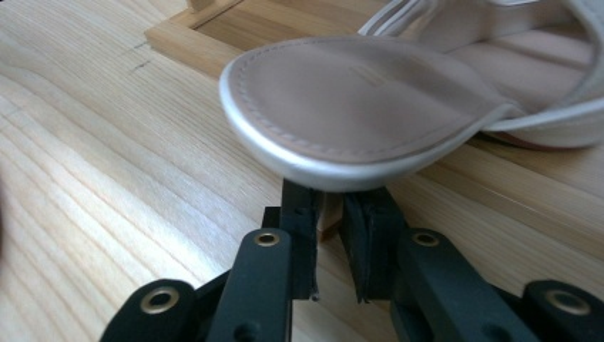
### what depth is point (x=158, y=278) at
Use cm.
It's 11.1 cm away.

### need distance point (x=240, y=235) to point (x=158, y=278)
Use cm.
3.2 cm or so.

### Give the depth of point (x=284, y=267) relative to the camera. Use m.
The depth is 0.062 m.

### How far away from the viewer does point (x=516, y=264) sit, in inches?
Estimated at 4.3 in.

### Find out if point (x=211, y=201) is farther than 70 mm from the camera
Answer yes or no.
Yes.

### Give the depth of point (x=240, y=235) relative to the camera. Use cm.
Roughly 12.0 cm.

